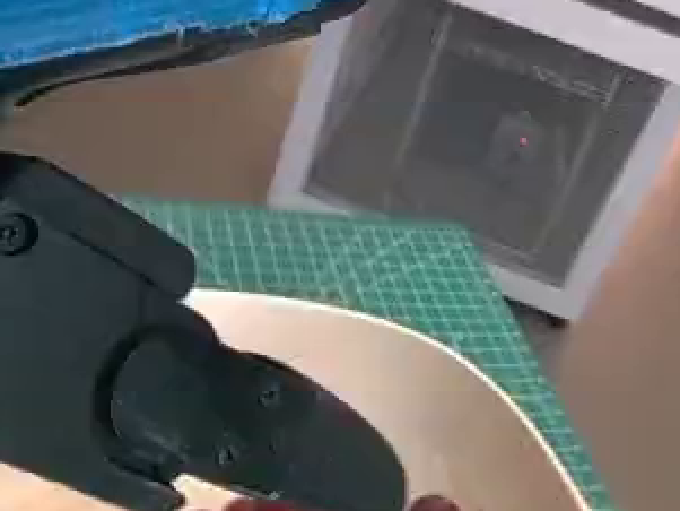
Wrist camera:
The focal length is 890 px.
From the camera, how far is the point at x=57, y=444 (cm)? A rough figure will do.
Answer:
Approx. 9 cm
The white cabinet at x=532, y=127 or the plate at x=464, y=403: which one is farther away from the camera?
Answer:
The white cabinet
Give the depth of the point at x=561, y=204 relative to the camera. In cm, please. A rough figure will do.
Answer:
Approx. 156 cm
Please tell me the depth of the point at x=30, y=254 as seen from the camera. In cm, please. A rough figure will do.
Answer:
Approx. 9 cm
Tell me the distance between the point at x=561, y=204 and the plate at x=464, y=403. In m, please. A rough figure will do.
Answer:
Approx. 1.30 m
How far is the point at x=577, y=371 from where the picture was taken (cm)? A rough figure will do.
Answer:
Approx. 148 cm
